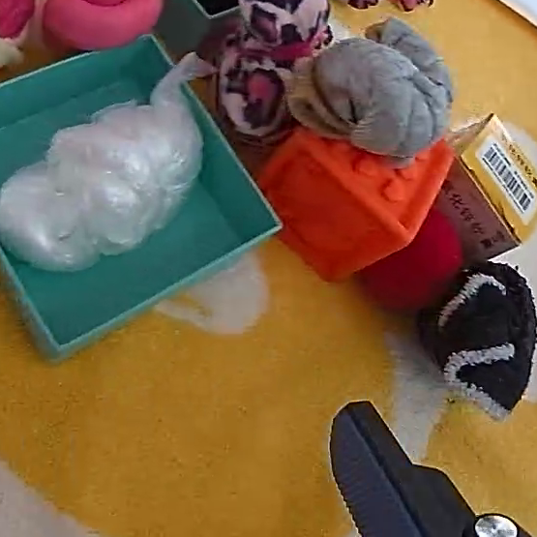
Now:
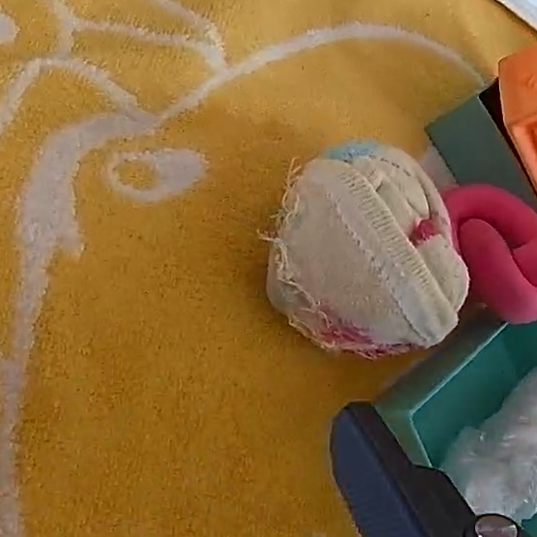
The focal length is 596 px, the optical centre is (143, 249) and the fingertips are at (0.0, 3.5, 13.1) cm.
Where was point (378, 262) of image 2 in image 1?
out of view
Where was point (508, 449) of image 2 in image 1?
[57, 151]
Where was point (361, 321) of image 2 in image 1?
out of view
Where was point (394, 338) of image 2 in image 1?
out of view
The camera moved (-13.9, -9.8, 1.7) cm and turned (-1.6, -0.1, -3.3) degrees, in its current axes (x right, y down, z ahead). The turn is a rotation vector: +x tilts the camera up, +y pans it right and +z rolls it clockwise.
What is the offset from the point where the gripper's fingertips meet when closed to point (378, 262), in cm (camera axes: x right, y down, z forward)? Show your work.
In image 1: out of view, so can't triangulate
Depth: about 14.6 cm
Right of the camera: about 6.1 cm
Down from the camera: about 0.3 cm
From the fingertips = (right, down, depth) - fingertips = (6.1, 0.3, 14.6) - (0.0, 3.5, 13.1) = (6.1, -3.2, 1.5) cm
Would closing now pinch that exact spot? no
